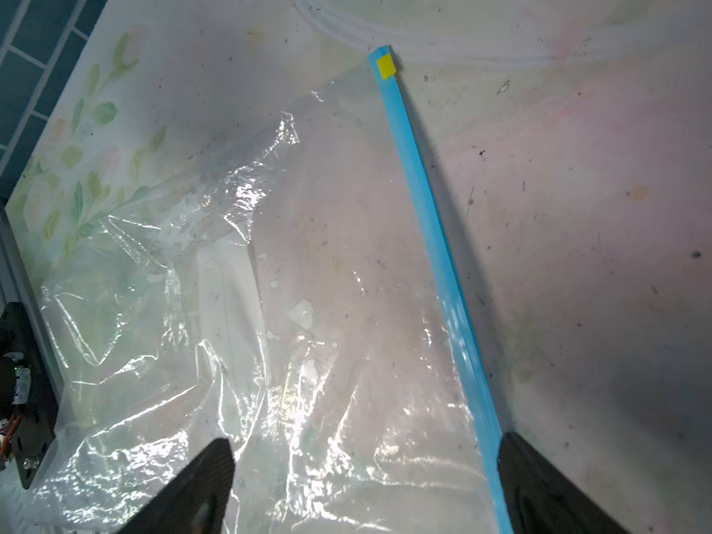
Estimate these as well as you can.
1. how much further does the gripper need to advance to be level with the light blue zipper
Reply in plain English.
In the pointing direction, the distance still to close between the jaws and the light blue zipper is 65 millimetres.
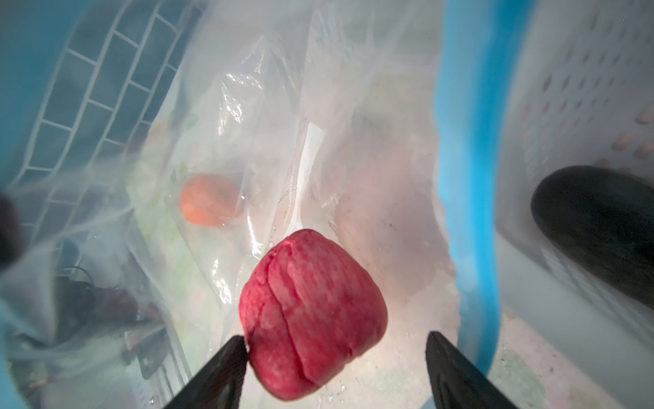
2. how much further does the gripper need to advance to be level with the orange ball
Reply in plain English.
In the pointing direction, the distance still to close between the jaws and the orange ball is 226 millimetres.
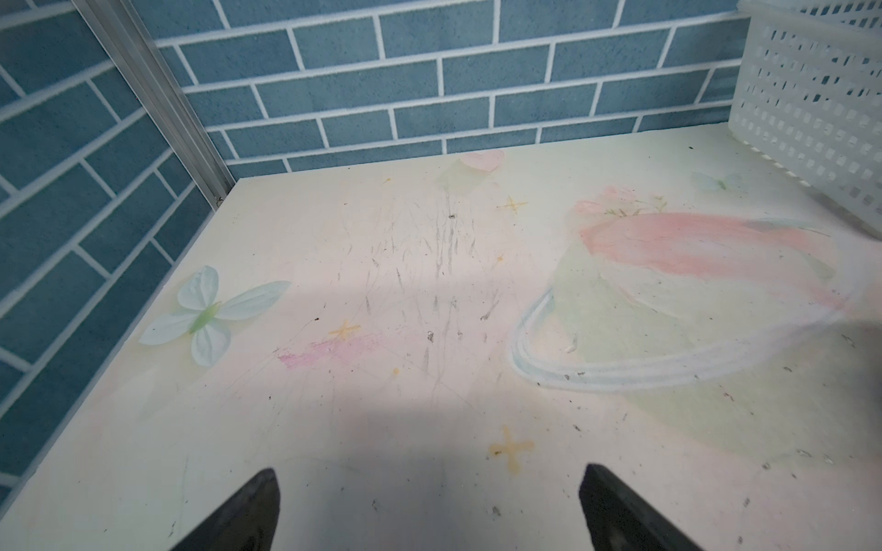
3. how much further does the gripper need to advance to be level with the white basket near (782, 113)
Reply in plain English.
In the pointing direction, the distance still to close between the jaws and the white basket is 253 millimetres.
